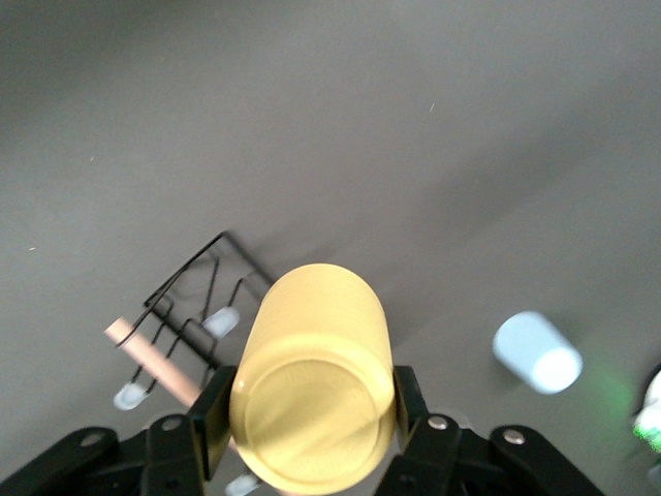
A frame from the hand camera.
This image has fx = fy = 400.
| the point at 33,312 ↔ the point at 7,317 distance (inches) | 1 |
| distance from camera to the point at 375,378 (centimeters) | 13 |
